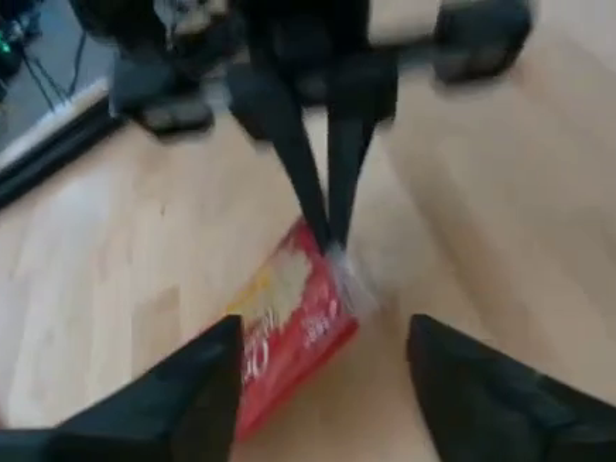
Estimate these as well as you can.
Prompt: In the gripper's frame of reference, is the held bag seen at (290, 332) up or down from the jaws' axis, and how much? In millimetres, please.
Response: Go 43 mm down.

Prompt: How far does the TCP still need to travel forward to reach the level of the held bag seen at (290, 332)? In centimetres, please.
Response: 7.9 cm from the fingertips.

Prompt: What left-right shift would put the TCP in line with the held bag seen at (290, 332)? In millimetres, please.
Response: Estimate: 12 mm left.

